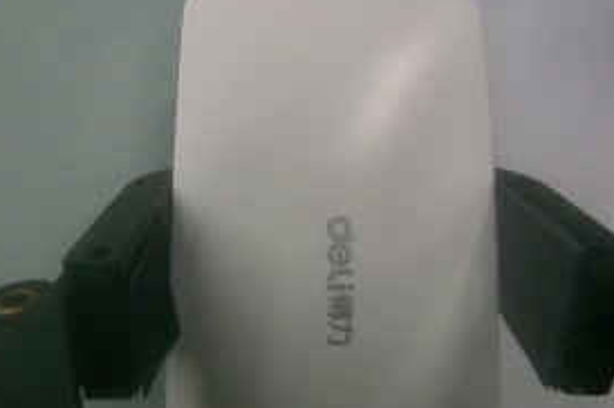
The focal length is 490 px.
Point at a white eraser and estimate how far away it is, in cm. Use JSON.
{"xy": [337, 240], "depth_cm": 8.5}
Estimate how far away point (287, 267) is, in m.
0.085
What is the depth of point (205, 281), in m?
0.085
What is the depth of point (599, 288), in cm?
6.6
